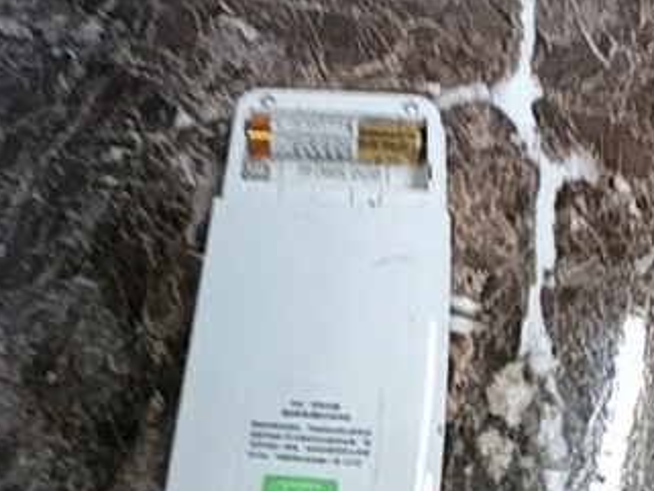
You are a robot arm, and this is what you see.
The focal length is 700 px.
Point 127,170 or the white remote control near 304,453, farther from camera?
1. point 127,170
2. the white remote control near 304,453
1. point 127,170

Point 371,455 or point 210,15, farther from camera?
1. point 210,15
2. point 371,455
1. point 210,15

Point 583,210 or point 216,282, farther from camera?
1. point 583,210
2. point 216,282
1. point 583,210

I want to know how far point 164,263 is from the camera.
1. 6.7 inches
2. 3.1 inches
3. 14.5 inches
1. 6.7 inches

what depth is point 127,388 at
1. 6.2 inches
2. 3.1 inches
1. 6.2 inches

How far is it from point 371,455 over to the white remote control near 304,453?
0.5 inches

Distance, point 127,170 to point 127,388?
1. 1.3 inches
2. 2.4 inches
2. 2.4 inches

